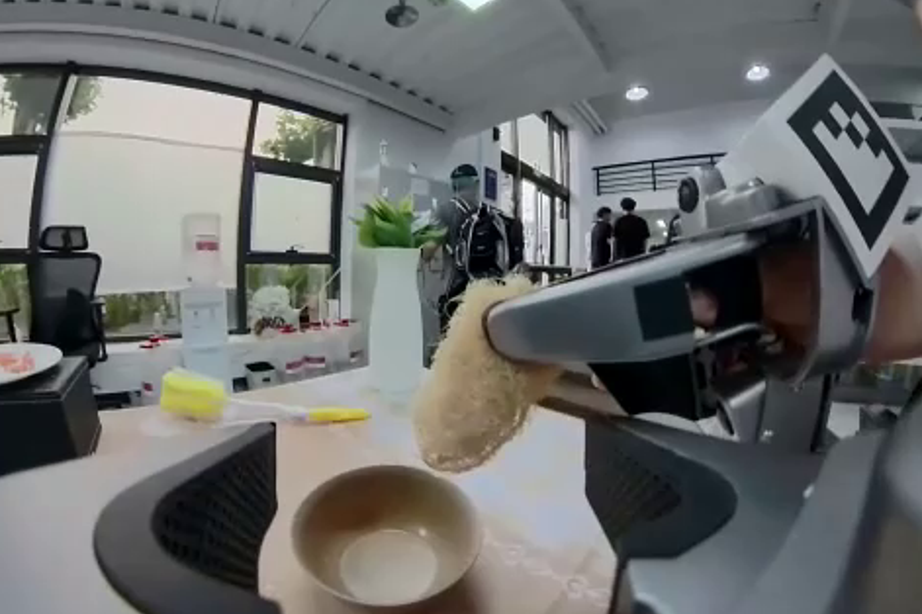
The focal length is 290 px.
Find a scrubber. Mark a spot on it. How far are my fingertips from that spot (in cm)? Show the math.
Where the fingertips would meet: pixel (450, 414), depth ≈ 11.0 cm
Scrubber: pixel (468, 372), depth ≈ 12.5 cm
Forward = object depth - fingertip depth = 12.5 - 11.0 = 1.5 cm
Right of the fingertips ≈ 0.9 cm
Down from the fingertips ≈ -1.2 cm
Straight-line distance = sqrt(forward^2 + right^2 + down^2) = sqrt(1.5^2 + 0.9^2 + (-1.2)^2) = 2.1 cm
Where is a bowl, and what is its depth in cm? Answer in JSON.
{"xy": [390, 534], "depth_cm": 18.0}
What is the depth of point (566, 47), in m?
2.031
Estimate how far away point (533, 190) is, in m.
5.745
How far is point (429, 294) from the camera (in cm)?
274.5
